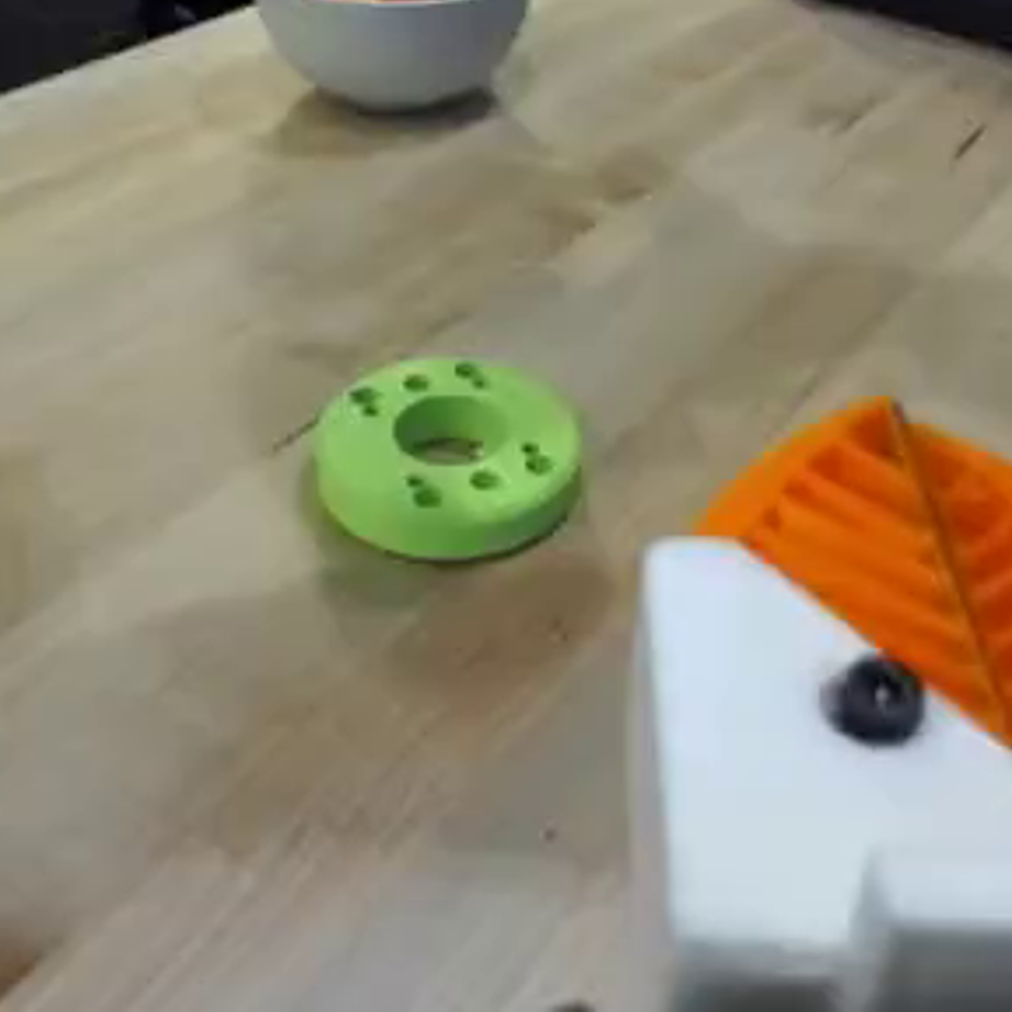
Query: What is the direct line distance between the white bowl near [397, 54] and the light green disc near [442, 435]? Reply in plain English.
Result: Taking depth into account, the white bowl near [397, 54] and the light green disc near [442, 435] are 10.0 in apart.
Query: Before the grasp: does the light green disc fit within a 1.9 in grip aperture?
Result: No
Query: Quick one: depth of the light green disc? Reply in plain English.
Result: The light green disc has a depth from the camera of 17.4 in.
